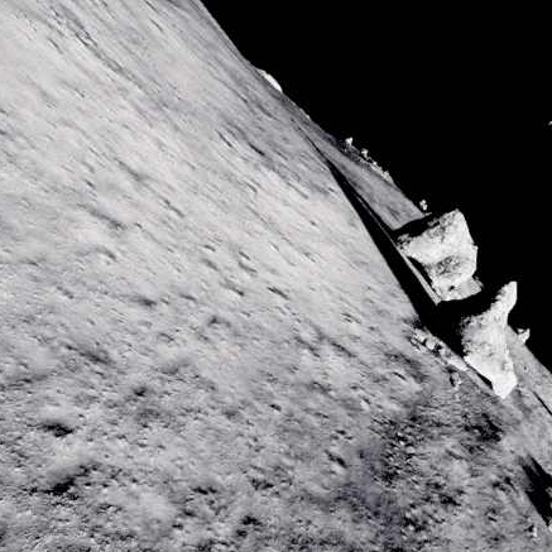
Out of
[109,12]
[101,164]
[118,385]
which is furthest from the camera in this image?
[109,12]

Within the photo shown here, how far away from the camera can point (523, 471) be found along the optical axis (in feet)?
78.6

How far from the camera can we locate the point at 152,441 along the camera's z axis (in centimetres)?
934

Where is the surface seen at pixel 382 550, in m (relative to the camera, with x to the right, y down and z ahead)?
(3.17, 8.34, 13.00)

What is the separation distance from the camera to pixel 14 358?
779 centimetres

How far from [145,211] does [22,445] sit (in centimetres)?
874

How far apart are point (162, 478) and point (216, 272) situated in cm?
791

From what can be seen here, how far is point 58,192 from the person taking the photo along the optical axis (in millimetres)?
11212

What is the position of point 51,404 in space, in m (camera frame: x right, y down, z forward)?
(-4.58, 2.61, 7.92)

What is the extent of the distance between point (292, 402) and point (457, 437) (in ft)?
38.5

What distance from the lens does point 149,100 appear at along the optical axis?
18302mm

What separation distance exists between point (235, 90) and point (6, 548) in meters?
30.3

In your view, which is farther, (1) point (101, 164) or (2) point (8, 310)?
(1) point (101, 164)

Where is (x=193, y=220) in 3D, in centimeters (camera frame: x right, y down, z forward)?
(-337, -228, 1611)

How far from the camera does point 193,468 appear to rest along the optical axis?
387 inches

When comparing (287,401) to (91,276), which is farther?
(287,401)

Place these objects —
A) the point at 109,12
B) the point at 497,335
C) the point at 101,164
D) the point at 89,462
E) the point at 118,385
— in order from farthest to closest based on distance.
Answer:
the point at 497,335 > the point at 109,12 > the point at 101,164 > the point at 118,385 > the point at 89,462

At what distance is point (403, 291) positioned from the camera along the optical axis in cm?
3085

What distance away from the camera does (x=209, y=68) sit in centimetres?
2771

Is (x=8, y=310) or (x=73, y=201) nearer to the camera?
(x=8, y=310)

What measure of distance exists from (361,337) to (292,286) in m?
4.89

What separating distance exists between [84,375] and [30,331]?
1513mm

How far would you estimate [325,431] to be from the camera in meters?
14.7
